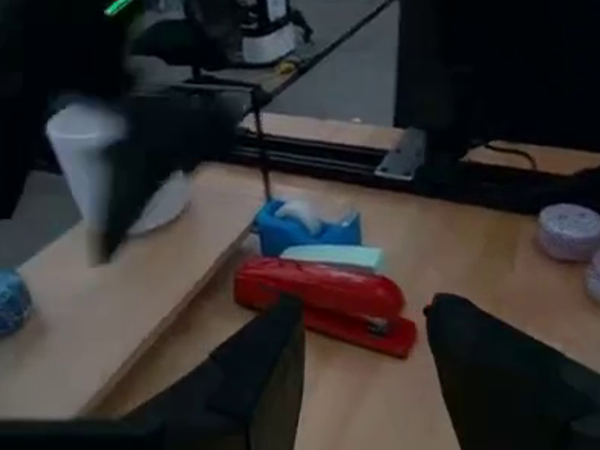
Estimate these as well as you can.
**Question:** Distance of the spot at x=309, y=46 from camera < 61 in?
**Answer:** No

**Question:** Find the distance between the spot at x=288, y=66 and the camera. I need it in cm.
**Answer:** 329.9 cm

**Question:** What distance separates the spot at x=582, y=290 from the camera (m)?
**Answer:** 0.481 m

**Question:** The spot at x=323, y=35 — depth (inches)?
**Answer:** 140.3 in

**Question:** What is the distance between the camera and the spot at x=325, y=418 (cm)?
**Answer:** 39.8 cm

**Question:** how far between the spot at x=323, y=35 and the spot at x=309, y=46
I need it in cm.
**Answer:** 14.4 cm

